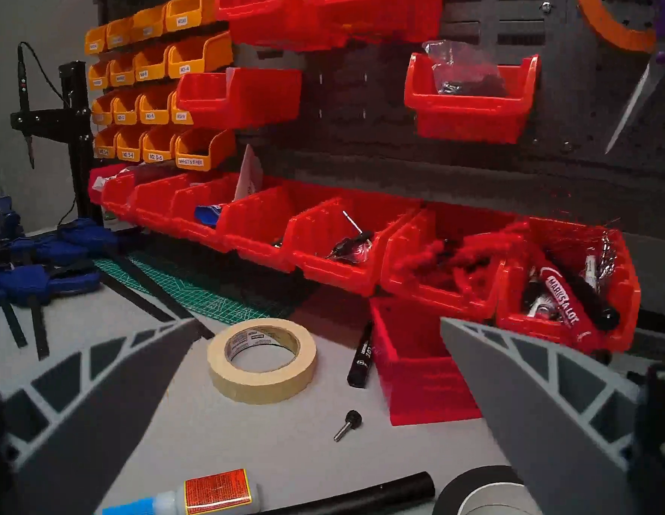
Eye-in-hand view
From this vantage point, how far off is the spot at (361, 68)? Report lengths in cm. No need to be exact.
approximately 48 centimetres
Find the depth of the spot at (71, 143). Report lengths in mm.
approximately 653 millimetres
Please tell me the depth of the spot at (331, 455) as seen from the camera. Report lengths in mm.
approximately 304 millimetres
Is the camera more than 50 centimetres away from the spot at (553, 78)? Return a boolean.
false
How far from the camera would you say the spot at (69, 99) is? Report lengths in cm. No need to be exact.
approximately 65 centimetres
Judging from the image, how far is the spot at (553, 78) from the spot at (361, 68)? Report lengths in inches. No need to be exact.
approximately 9 inches
